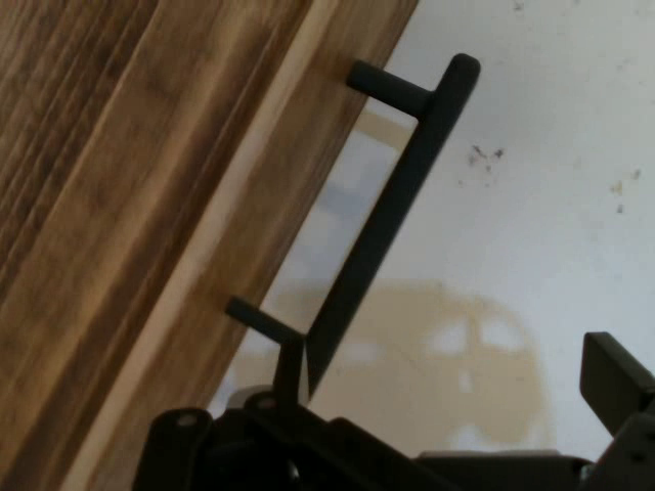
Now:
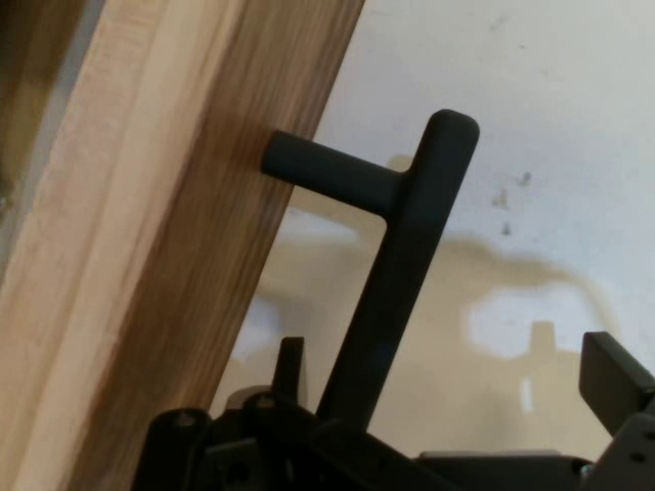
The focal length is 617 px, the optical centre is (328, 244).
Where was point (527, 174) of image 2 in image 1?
[638, 171]
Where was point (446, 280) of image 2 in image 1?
[571, 240]
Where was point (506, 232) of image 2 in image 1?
[618, 210]
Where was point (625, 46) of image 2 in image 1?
out of view
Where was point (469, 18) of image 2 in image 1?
[606, 60]
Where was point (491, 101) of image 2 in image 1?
[617, 118]
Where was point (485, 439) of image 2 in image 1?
hidden
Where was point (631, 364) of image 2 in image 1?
on the gripper
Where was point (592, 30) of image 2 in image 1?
out of view
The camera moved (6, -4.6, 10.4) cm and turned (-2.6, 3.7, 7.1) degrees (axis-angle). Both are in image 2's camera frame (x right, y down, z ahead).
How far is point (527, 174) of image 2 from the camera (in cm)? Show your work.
In image 1: (638, 171)
Lens distortion: small
Without the rotation = (638, 171) rotated by (2.6, -3.7, -7.1) degrees = (579, 110)
Parallax in y = 110 − 174 = -64 px
Pixels from centre = 110 − 244 = -134 px
Depth = (focal length × move down − pixels from centre × move ahead) / parallax = (617 × (-4.6) − (-134) × 10.4) / (-64) = (-2838.2 − (-1393.6)) / (-64) = -1444.6 / (-64) = 22.6 cm
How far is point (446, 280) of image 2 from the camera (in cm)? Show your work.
In image 1: (571, 240)
Lens distortion: small
Without the rotation = (571, 240) rotated by (2.6, -3.7, -7.1) degrees = (523, 185)
Parallax in y = 185 − 280 = -95 px
Pixels from centre = 185 − 244 = -59 px
Depth = (focal length × move down − pixels from centre × move ahead) / parallax = (617 × (-4.6) − (-59) × 10.4) / (-95) = (-2838.2 − (-613.6)) / (-95) = -2224.6 / (-95) = 23.4 cm
